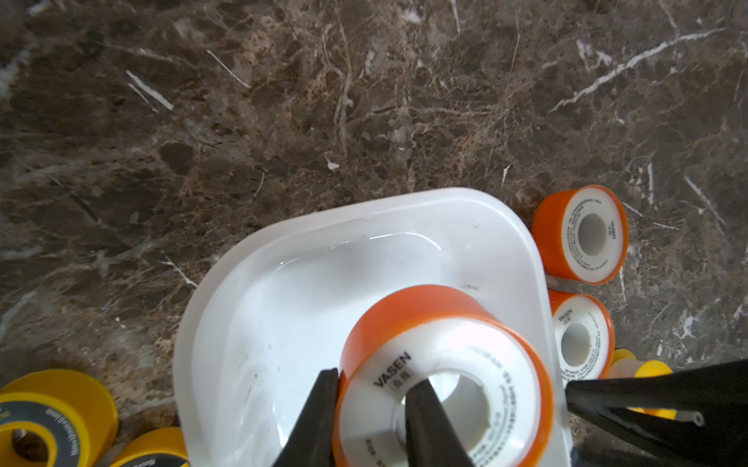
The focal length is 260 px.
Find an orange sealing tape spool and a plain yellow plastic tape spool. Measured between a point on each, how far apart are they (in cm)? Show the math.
Orange sealing tape spool: at (427, 333), depth ≈ 7.9 cm
Plain yellow plastic tape spool: at (74, 397), depth ≈ 12.0 cm
Difference in the image plane ≈ 15.9 cm
Depth difference = 12.0 - 7.9 = 4.1 cm
Straight-line distance = sqrt(difference in the image plane^2 + depth difference^2) = sqrt(15.9^2 + 4.1^2) = 16.4 cm
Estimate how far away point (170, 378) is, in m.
0.144
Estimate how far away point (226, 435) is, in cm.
10.3
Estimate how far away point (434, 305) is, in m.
0.085
